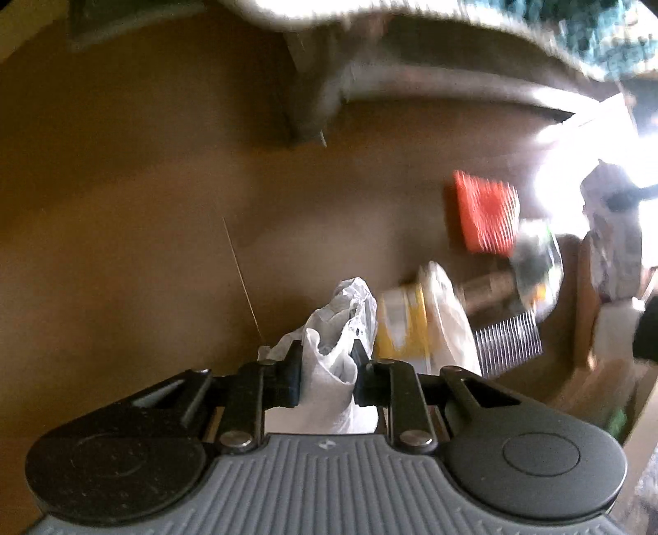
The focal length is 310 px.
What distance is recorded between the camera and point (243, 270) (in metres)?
0.285

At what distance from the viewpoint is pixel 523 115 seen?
391mm

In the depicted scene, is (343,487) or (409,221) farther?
(409,221)

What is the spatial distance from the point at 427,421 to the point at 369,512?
0.031m

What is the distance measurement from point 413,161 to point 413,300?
0.546ft

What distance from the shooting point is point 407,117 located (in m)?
0.333

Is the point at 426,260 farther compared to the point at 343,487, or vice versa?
the point at 426,260

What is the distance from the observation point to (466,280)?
342 millimetres

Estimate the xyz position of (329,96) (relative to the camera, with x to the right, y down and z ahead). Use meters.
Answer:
(0.003, -0.147, 0.227)

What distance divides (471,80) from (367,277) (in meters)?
0.238

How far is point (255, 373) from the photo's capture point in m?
0.090

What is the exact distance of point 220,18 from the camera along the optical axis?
27.9cm

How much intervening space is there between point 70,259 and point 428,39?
0.412 m

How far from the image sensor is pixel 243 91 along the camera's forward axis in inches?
11.33

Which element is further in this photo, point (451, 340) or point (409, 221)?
point (409, 221)

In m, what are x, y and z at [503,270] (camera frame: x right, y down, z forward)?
(0.232, -0.005, 0.356)

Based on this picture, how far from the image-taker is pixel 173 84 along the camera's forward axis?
0.268 m

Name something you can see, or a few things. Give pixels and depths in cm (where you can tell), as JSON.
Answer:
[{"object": "clear plastic wrapper", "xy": [534, 263]}, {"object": "orange ribbed mat", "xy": [485, 214], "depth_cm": 32.9}, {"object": "crumpled white plastic bag", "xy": [337, 329], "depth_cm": 13.6}]
